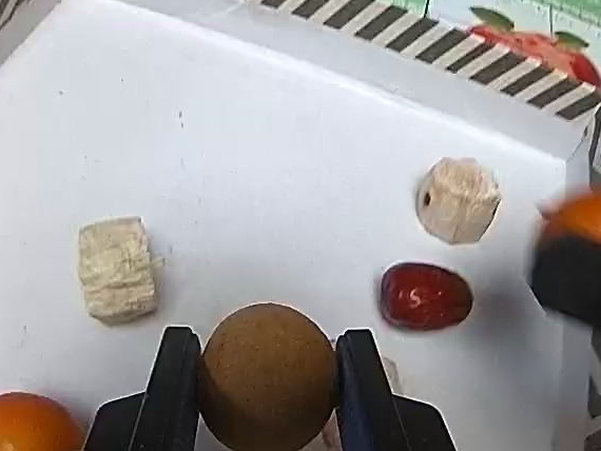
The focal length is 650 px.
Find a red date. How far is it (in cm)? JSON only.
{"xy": [415, 295], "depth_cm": 18.2}
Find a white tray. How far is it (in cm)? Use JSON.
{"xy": [269, 114], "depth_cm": 23.6}
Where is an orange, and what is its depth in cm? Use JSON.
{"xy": [17, 432], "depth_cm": 12.9}
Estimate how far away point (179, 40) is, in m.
0.251
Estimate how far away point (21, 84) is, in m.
0.224
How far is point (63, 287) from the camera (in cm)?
18.2
